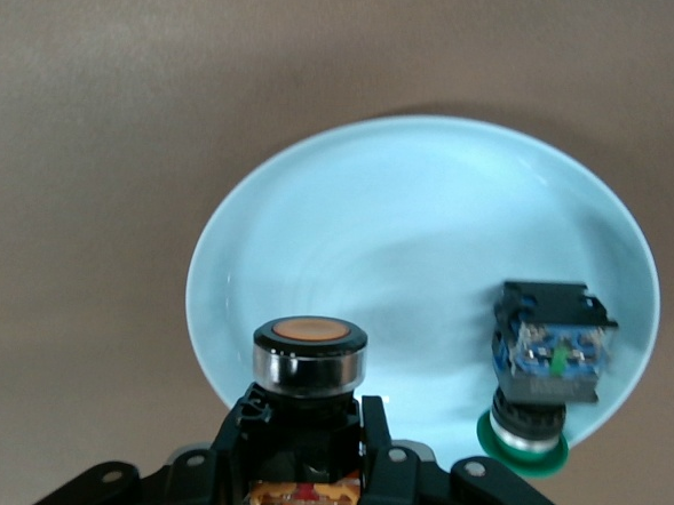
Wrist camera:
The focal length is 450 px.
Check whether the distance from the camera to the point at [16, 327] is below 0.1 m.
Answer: No.
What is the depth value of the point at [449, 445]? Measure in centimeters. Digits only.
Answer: 22.0
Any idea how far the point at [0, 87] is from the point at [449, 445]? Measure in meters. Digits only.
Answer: 0.247
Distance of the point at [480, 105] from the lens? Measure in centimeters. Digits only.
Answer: 14.8
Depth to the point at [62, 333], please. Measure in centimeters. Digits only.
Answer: 22.4
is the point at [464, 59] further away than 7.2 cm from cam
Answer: Yes.
